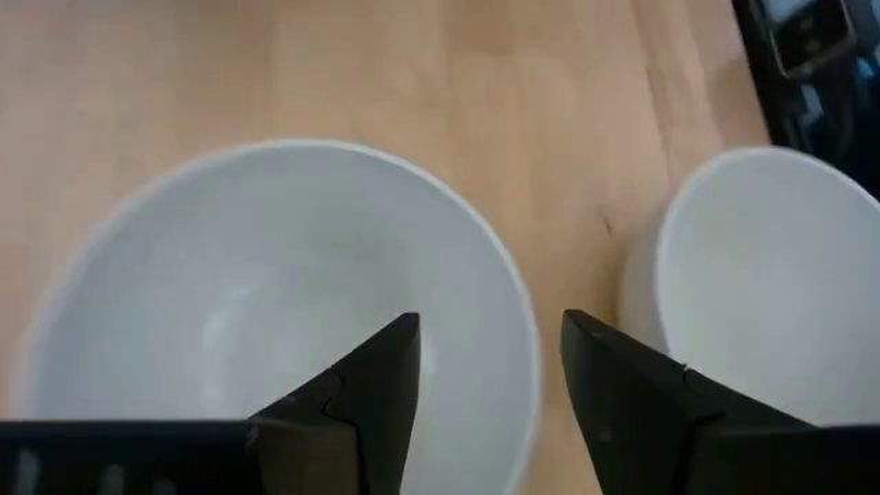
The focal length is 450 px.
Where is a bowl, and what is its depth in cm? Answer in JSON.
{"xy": [297, 239], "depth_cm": 18.6}
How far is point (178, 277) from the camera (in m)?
0.163
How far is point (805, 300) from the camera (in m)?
0.234
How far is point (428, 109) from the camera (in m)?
0.252
